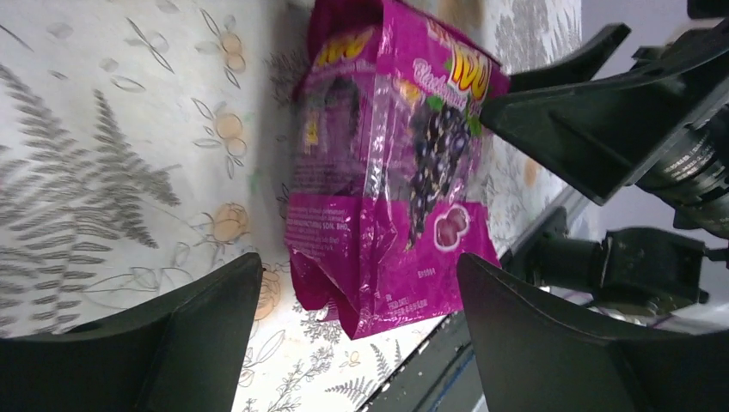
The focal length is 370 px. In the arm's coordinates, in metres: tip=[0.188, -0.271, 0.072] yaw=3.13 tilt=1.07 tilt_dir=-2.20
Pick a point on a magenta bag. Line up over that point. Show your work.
Magenta bag: at (383, 222)
Spot straight below the gripper: (360, 256)
Error right in the image ≈ 0.009 m
Error up in the image ≈ 0.013 m
Image right, in the arm's axes = (cos(yaw), sin(yaw)) = (cos(3.13), sin(3.13)) = (-1.000, 0.012)
Image up, in the arm's axes = (-sin(yaw), cos(yaw)) = (-0.012, -1.000)
Move = error right × image right + error up × image up = 0.009 × (-1.000, 0.012) + 0.013 × (-0.012, -1.000) = (-0.009, -0.013) m
Target = tip + move = (0.188, -0.271) + (-0.009, -0.013) = (0.179, -0.284) m
Length of the move = √((-0.009)² + (-0.013)²) = 0.016 m
Lined up before the move (within 0.02 m)? 0.016 < 0.02, so yes
